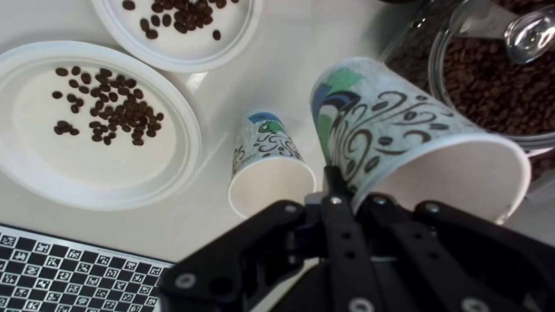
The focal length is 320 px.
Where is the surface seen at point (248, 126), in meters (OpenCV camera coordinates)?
(-0.035, -0.034, 0.350)

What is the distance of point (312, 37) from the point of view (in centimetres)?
33.6

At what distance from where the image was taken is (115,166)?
0.391 meters

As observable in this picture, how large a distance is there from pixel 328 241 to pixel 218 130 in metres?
0.309

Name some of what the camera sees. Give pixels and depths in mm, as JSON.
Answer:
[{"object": "large plate", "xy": [91, 182], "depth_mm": 400}, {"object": "held cup", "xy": [381, 117], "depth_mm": 142}, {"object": "small plate", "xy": [186, 61], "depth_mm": 318}, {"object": "standing cup", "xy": [269, 141], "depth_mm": 313}]

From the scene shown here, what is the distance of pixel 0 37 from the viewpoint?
28.7cm

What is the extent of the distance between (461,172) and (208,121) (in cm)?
28.5

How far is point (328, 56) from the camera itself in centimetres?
35.3

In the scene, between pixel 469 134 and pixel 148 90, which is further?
pixel 148 90

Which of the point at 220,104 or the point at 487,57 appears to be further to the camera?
the point at 220,104

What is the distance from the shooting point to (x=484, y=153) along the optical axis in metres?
0.137

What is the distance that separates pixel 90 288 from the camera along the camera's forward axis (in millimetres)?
488

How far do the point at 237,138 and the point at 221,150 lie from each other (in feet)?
0.206

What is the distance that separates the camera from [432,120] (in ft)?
0.424

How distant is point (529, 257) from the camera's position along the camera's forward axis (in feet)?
0.312

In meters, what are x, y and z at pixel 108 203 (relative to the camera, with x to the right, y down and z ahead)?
(-0.219, 0.059, 0.408)

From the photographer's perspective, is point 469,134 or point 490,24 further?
point 490,24

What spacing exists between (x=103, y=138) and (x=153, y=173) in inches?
2.83
